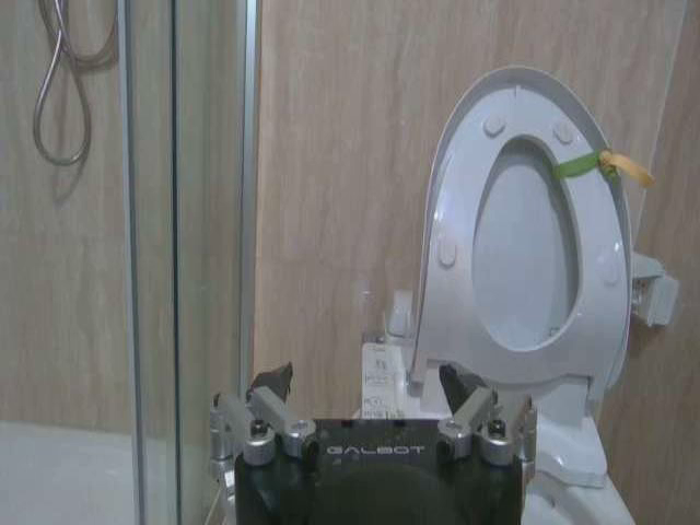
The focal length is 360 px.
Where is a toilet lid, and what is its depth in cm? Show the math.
Position in the image: (526, 298)
Endpoints: (425, 221), (629, 238)
Size in pixels = √((629 − 425)² + (238 − 221)²) = 205 px
Actual size ≈ 37.7 cm
Distance = focal length × actual size ÷ size in pixels = 360 × 37.7 ÷ 205 = 66.2 cm
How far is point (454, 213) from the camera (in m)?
0.661
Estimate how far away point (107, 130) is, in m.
0.945
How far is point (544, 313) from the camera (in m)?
0.728
